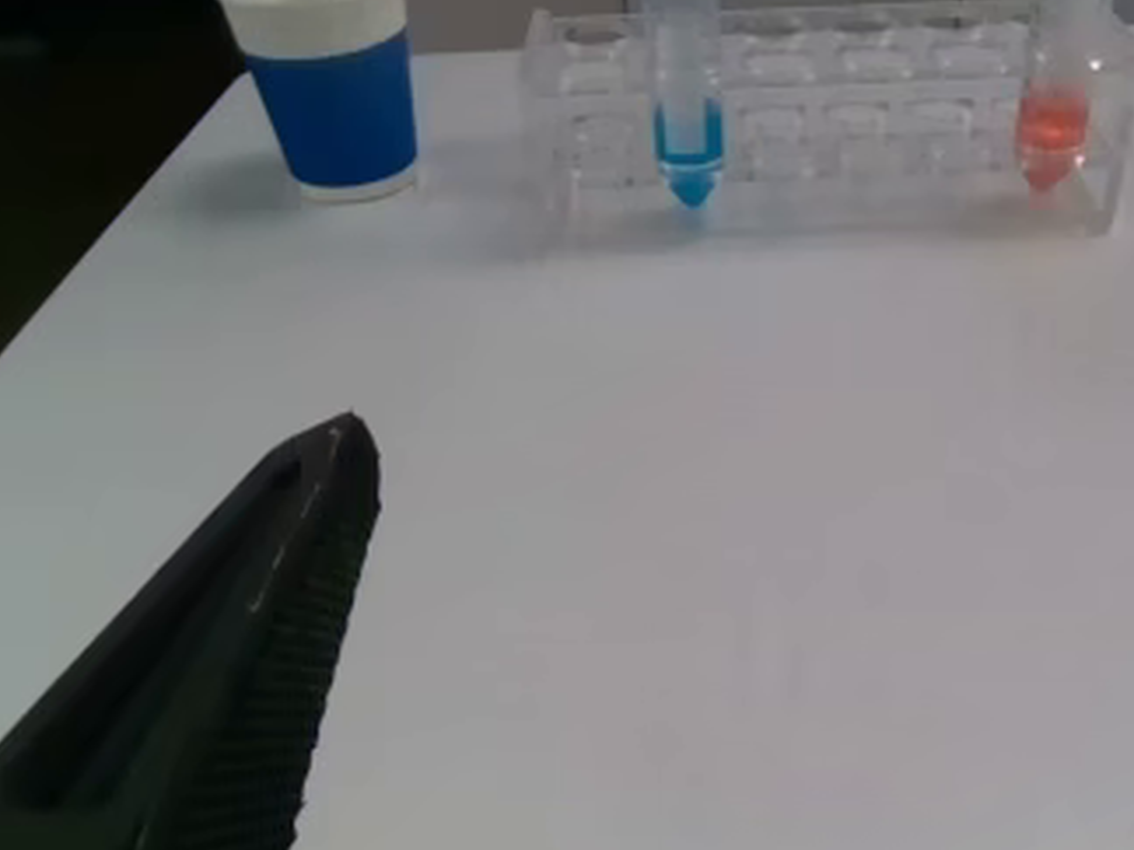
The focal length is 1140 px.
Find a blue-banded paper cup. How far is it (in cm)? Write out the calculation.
Pixel: (344, 120)
Endpoints: (256, 80), (406, 70)
Size in the image = √((406 − 256)² + (80 − 70)²) = 150 px
Real size ≈ 6.1 cm
Depth = focal length × real size ÷ size in the image = 1140 × 6.1 ÷ 150 = 46.4 cm
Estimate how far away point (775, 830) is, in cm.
25.9
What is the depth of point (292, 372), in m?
0.410
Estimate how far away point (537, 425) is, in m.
0.379
